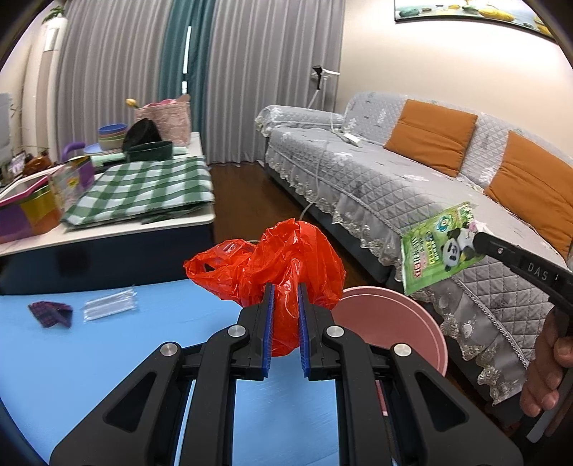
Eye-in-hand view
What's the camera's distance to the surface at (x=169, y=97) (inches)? Roughly 57.0in from the viewpoint.
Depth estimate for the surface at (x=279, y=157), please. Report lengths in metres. That's 1.382m.
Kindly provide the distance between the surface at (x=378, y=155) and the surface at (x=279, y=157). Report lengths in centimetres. I get 66.8cm.
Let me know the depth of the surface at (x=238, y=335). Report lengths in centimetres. About 7.3cm.
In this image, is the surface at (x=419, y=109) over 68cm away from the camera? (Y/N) Y
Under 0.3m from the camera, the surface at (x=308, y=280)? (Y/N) Y
